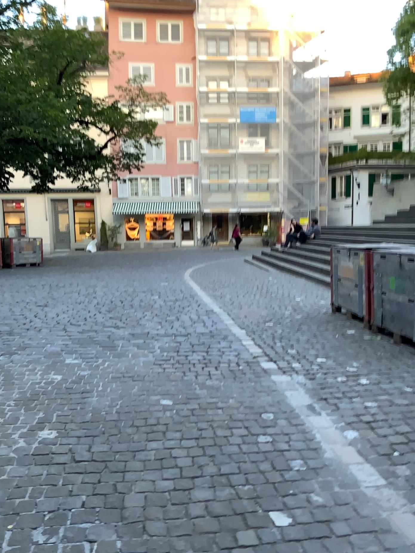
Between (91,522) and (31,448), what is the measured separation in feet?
2.59

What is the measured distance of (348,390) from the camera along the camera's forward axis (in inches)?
141

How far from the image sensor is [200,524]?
2.04m

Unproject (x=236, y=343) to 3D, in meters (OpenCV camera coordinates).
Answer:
(0.30, 0.69, 4.87)

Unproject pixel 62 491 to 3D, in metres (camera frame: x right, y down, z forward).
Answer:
(-0.69, 1.02, 2.26)

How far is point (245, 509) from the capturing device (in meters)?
2.15

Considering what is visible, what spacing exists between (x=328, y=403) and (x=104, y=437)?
5.06 feet

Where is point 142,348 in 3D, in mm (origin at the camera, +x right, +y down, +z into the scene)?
(-642, 712, 4720)

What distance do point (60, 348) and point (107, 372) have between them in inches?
34.8

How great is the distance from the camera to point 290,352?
4.55 m

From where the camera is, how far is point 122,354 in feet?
14.7

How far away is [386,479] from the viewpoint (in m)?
2.39

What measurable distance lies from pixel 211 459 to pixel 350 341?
2.67 m

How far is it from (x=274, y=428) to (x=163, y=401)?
0.84m

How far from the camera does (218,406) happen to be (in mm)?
3316

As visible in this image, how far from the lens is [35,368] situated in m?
4.01

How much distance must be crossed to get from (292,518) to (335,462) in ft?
1.84

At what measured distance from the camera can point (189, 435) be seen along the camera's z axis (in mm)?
2858
